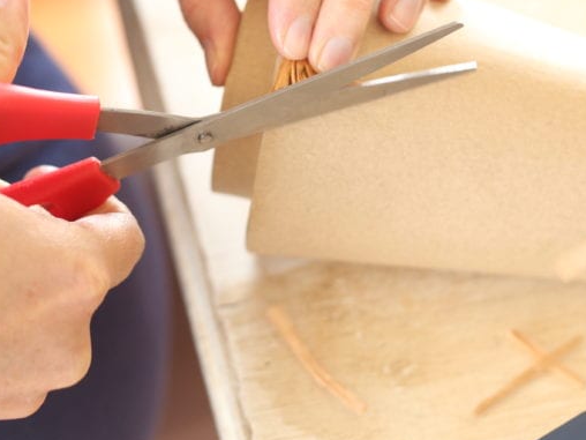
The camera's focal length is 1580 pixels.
Measured end to end, the metal blade at 284,104 is approximately 11 cm.
The metal blade at 284,104 has a depth from the camera of 45 cm.
The segment joining the scissors at 152,127 and the metal blade at 284,104 has a length of 4 cm.
